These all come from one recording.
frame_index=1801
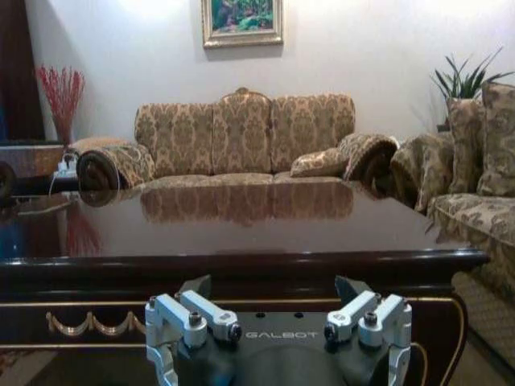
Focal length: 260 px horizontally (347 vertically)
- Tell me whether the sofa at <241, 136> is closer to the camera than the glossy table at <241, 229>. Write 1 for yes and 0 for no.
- 0
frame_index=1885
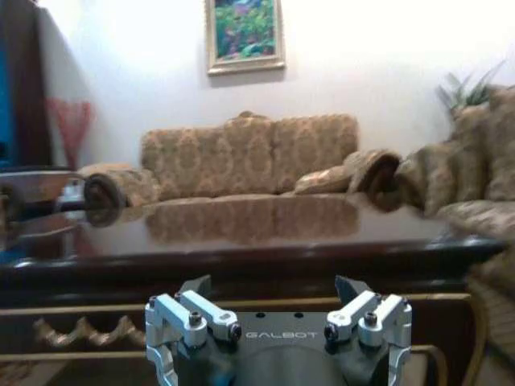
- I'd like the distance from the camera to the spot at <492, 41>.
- approx. 2.501m
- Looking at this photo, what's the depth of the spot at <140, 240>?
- approx. 0.758m
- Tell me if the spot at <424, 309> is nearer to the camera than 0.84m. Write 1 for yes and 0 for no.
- 1
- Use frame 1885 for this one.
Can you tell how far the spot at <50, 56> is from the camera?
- approx. 2.826m
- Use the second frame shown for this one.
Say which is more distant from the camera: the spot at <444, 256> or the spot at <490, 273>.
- the spot at <490, 273>
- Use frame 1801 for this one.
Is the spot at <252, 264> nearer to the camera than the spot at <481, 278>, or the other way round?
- the spot at <252, 264>
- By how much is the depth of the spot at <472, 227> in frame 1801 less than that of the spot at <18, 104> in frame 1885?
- 1.456m
